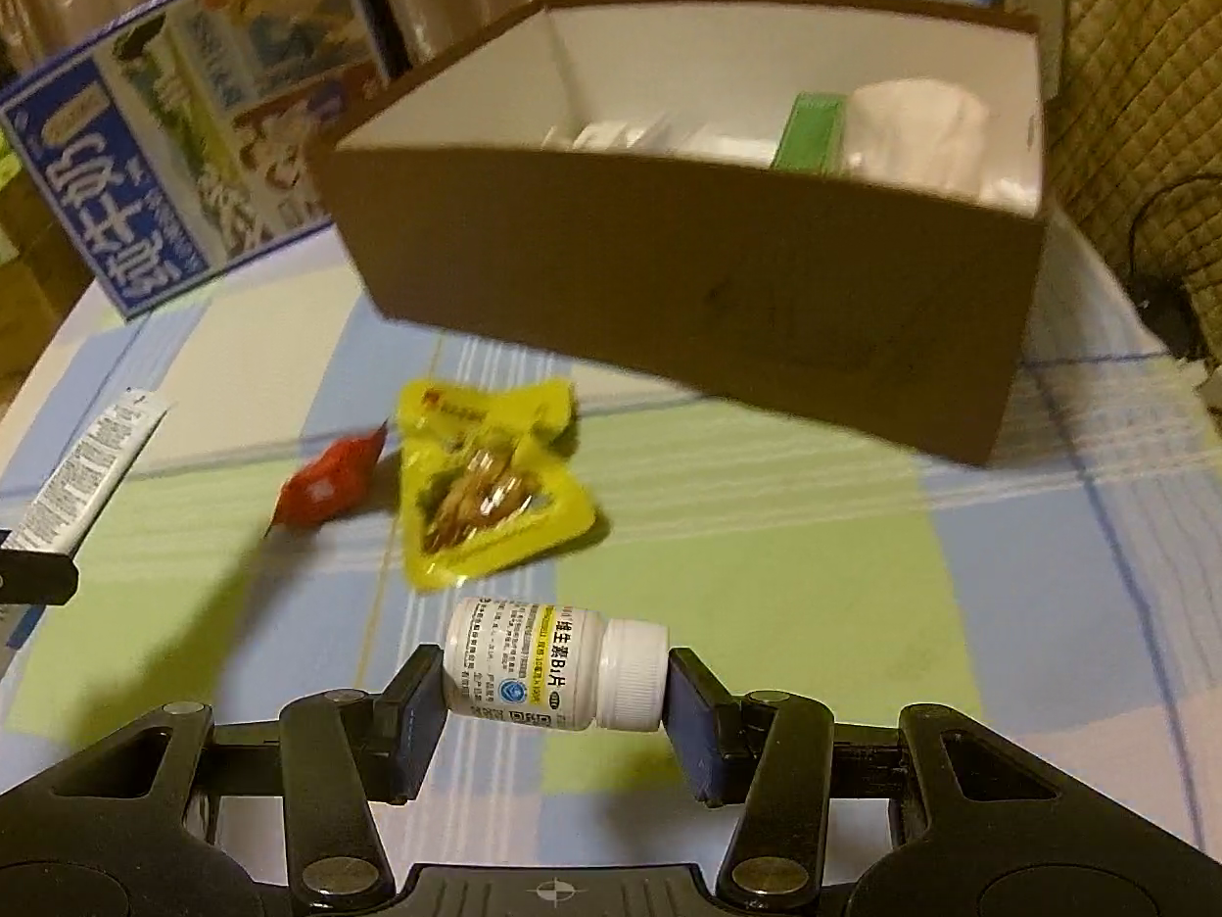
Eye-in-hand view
lens-to-red packet at x=326, y=481 distance: 31.7 centimeters
the red packet at x=326, y=481 grip opening: 3.1 centimeters
the brown box at x=703, y=291 depth from viewpoint: 27.5 centimeters
range to the blue milk carton box at x=194, y=124: 42.9 centimeters
further back: the green packet at x=810, y=128 or the white pill bottle at x=531, y=674: The green packet
